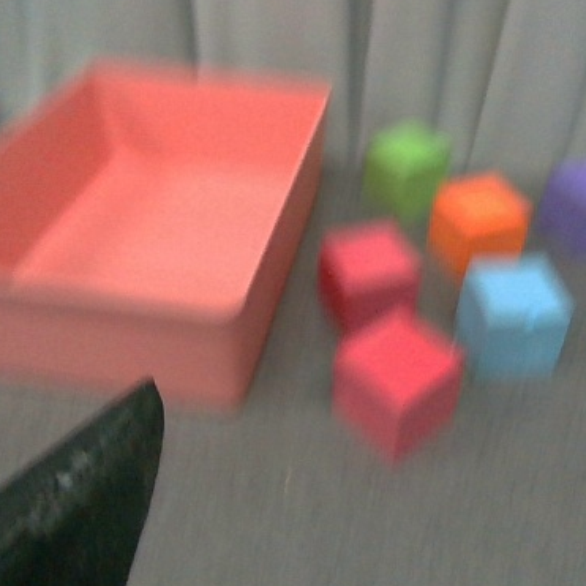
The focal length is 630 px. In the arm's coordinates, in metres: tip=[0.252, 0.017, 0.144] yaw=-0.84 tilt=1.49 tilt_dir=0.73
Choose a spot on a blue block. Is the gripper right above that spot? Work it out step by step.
Blue block: at (514, 310)
Going straight down, the gripper lands: below the picture
Error right in the picture: about 0.101 m
Error up in the picture: about 0.271 m
Picture right, in the arm's axes = (cos(yaw), sin(yaw)) = (cos(-0.84), sin(-0.84)) = (0.667, -0.745)
Picture up, in the arm's axes = (-sin(yaw), cos(yaw)) = (0.745, 0.667)
Move = error right * picture right + error up * picture up = 0.101 * (0.667, -0.745) + 0.271 * (0.745, 0.667) = (0.269, 0.106) m
Goal = tip + move = (0.252, 0.017) + (0.269, 0.106) = (0.521, 0.123) m
Length of the move = sqrt(0.269^2 + 0.106^2) = 0.289 m
Lined up (within 0.02 m)? 0.289 >= 0.02, so no
